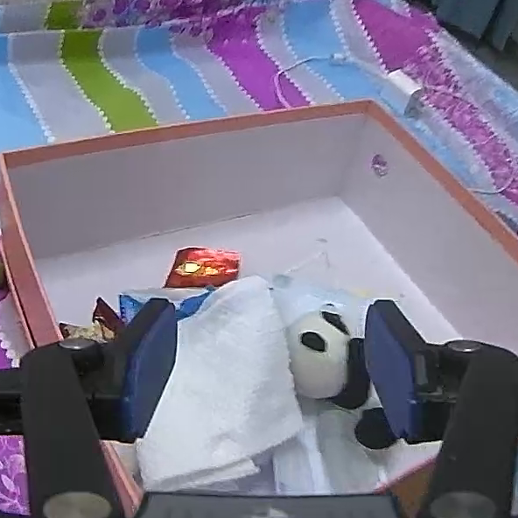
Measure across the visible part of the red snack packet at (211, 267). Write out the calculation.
Actual size ≈ 5.6 cm
Opposite edges: (171, 267), (239, 267)
Size in pixels = 239 - 171 = 68 px
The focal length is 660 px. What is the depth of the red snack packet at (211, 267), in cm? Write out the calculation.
Depth = focal length × actual size / size in pixels = 660 × 5.6 / 68 = 54.4 cm
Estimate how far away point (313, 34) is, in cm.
89.0
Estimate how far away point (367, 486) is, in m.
0.404
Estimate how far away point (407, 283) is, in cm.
58.7
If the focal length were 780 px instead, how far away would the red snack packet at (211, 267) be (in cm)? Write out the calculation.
Depth = focal length × actual size / size in pixels = 780 × 5.6 / 68 = 64.2 cm
